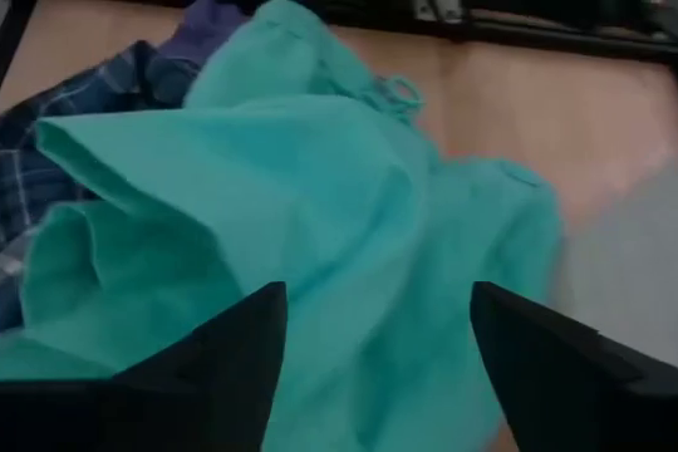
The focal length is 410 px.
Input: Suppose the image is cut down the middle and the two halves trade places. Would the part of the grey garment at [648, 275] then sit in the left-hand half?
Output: yes
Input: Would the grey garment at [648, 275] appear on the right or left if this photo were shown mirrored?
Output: left
